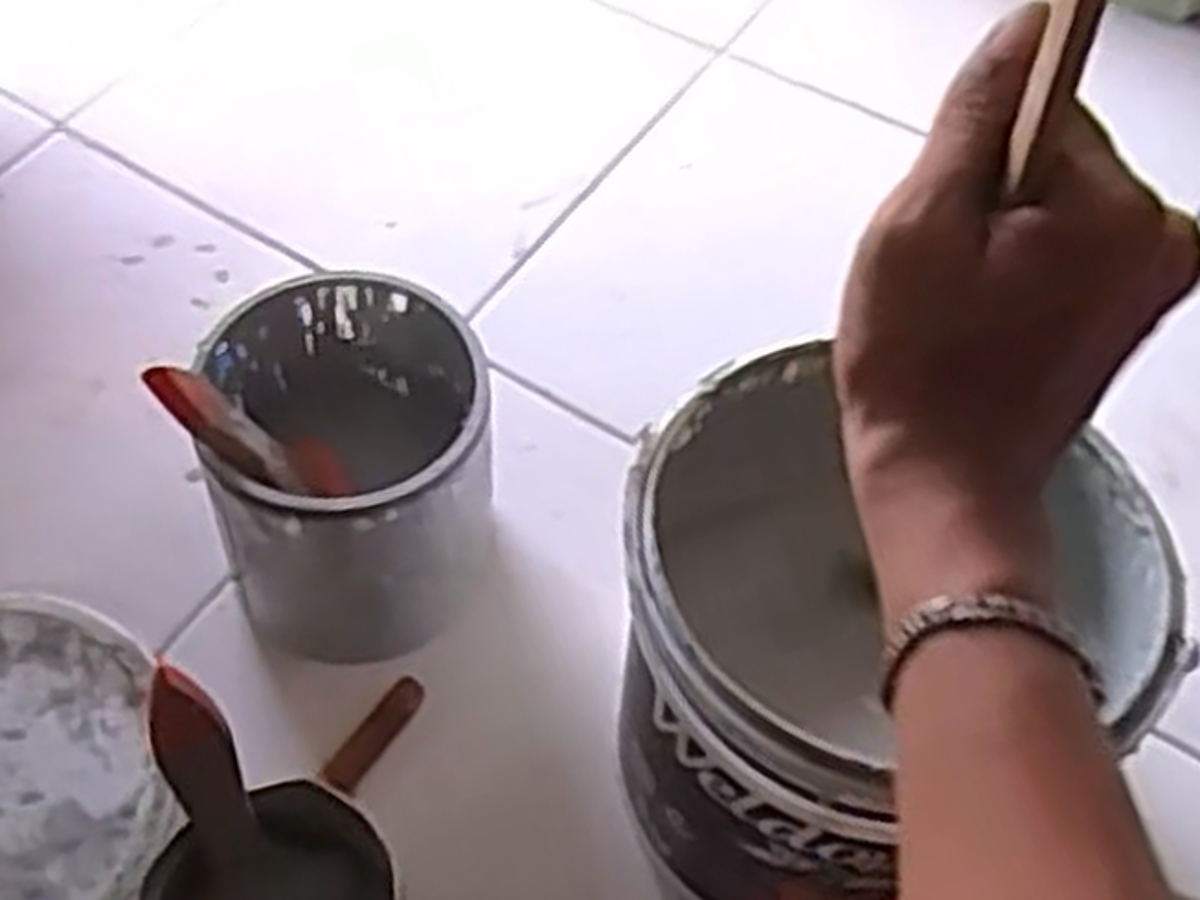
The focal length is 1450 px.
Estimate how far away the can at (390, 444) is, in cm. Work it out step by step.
Opposite edges: (342, 272), (342, 664)
Physical size ≈ 17.9 cm
Size in pixels = 664 - 272 = 392 px
Depth = focal length · physical size / size in pixels = 1450 · 17.9 / 392 = 66.2 cm
